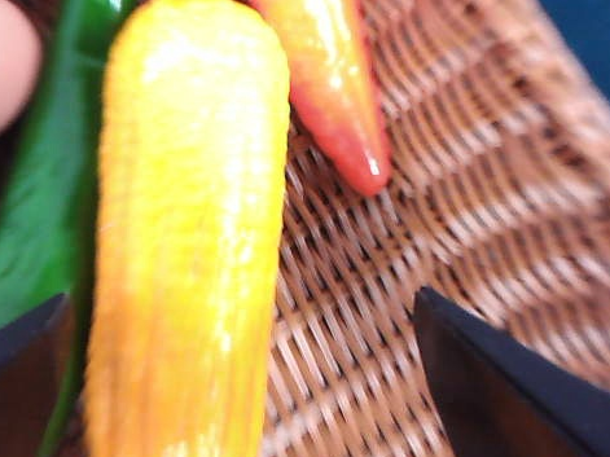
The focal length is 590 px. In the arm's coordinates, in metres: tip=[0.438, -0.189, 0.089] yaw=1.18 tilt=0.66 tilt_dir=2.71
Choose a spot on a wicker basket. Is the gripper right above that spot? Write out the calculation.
Wicker basket: pixel (513, 209)
Where the gripper would land: (248, 308)
Gap right in the image ≈ 0.071 m
Gap up in the image ≈ 0.027 m
Image right, in the arm's axes = (cos(yaw), sin(yaw)) = (cos(1.18), sin(1.18)) = (0.381, 0.925)
Image up, in the arm's axes = (-sin(yaw), cos(yaw)) = (-0.925, 0.381)
Move = gap right × image right + gap up × image up = 0.071 × (0.381, 0.925) + 0.027 × (-0.925, 0.381) = (0.002, 0.076) m
New position = tip + move = (0.438, -0.189) + (0.002, 0.076) = (0.440, -0.113) m
Distance to move = √(0.002² + 0.076²) = 0.076 m
Lined up (within 0.02 m)? 0.076 ≥ 0.02, so no
